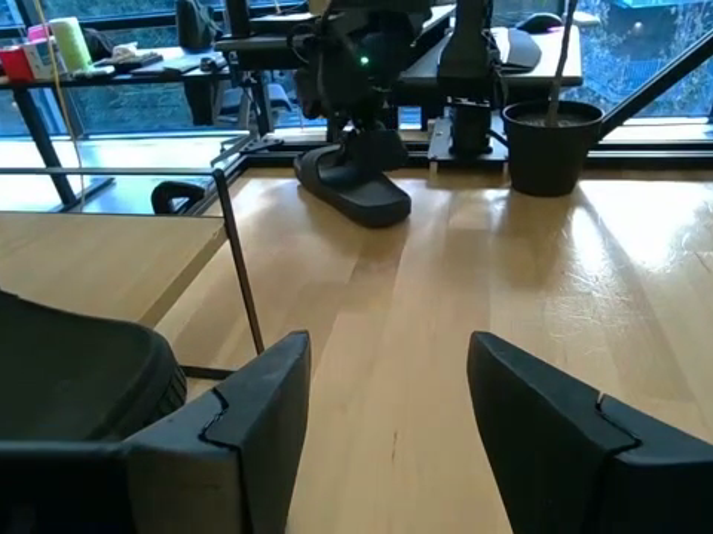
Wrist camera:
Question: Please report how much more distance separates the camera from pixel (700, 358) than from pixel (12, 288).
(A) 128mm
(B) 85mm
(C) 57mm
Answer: A

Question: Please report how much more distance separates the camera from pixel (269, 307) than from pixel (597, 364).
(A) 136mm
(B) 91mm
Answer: B

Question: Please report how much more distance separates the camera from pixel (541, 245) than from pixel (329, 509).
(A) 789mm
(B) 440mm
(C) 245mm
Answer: C

